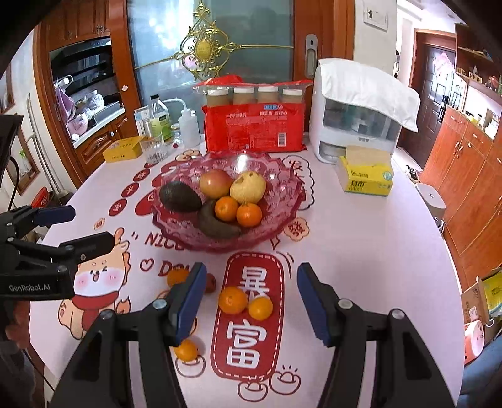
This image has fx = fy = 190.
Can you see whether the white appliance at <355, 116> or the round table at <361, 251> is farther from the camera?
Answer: That's the white appliance.
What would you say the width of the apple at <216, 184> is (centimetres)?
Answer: I'd say 6.6 centimetres.
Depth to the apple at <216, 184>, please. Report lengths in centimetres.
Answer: Estimated at 36.0 centimetres.
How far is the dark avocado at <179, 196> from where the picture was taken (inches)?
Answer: I'd estimate 12.3 inches.
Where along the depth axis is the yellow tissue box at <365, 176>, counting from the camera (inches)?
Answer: I'd say 15.2 inches.
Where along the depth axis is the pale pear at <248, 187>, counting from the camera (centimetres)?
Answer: It's roughly 34.6 centimetres from the lens.
